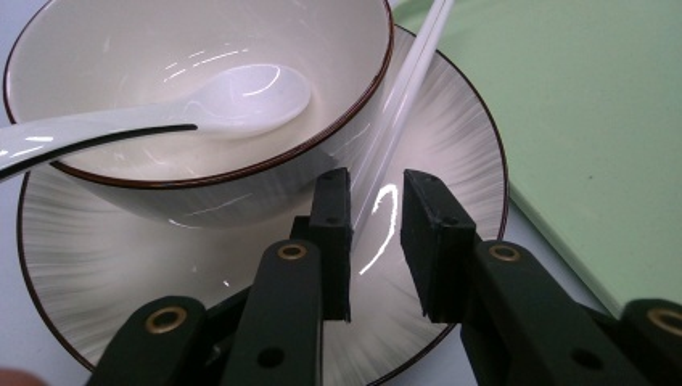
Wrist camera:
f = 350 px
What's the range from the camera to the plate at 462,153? I'd estimate 15.1 cm.
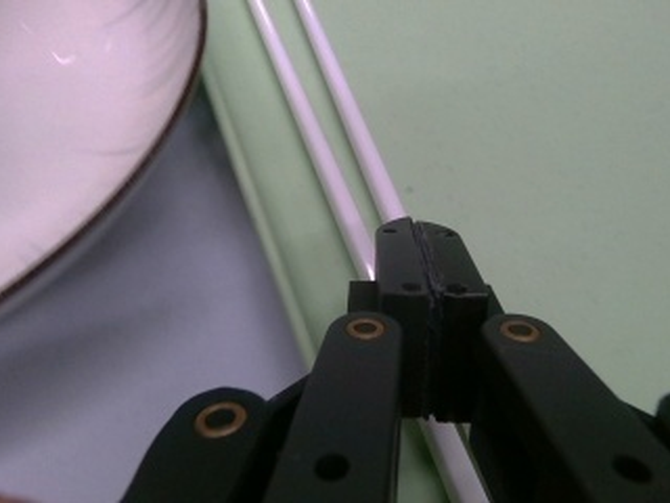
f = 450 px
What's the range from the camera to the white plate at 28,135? I'd estimate 12.4 cm.
